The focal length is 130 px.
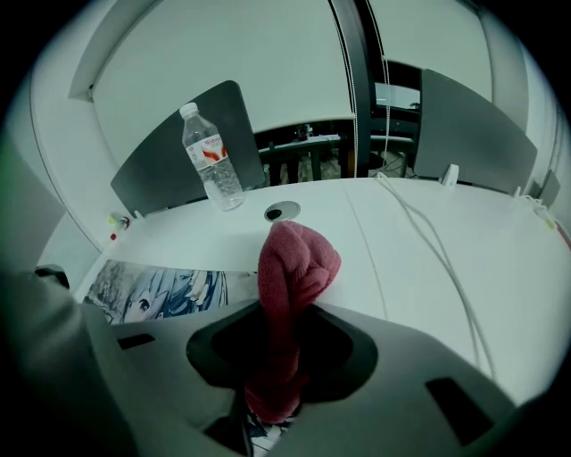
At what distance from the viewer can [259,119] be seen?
14.15 inches

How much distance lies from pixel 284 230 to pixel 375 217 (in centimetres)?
16.2

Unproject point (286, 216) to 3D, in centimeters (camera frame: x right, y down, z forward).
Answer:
(0.3, -2.4, 22.8)

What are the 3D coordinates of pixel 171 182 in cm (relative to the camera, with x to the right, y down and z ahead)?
(-35.1, -14.9, 33.3)

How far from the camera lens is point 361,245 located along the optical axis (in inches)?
5.94

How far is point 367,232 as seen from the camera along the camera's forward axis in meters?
0.16

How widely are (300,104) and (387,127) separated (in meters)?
0.33

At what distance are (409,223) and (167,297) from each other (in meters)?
0.37

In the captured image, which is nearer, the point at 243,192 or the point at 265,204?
the point at 265,204

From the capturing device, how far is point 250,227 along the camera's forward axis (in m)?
0.23

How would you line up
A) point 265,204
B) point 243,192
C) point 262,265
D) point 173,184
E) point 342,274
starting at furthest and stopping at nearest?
1. point 173,184
2. point 243,192
3. point 265,204
4. point 342,274
5. point 262,265

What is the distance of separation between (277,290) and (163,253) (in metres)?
0.29

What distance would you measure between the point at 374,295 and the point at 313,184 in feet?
0.85

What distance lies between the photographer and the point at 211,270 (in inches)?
6.79

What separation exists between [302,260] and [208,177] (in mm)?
249

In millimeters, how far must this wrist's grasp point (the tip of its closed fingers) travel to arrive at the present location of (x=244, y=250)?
100

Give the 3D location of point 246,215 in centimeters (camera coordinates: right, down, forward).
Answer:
(-7.6, -2.9, 25.9)

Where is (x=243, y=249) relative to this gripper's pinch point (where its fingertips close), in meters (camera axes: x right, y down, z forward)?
(-0.054, -0.025, 0.084)

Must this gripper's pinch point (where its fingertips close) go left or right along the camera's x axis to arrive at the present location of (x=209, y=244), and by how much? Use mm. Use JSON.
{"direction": "left", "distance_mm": 126}

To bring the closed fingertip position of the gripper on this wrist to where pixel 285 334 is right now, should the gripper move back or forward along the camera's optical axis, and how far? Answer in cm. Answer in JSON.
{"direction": "back", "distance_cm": 2.4}

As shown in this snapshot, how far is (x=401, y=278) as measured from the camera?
108 mm

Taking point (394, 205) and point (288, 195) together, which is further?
point (288, 195)

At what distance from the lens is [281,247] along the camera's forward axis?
0.09 meters

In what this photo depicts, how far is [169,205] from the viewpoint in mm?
403

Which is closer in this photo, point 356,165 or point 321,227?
point 321,227

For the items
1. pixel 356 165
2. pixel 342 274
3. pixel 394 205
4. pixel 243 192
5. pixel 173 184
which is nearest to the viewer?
pixel 342 274

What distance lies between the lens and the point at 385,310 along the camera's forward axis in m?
0.09
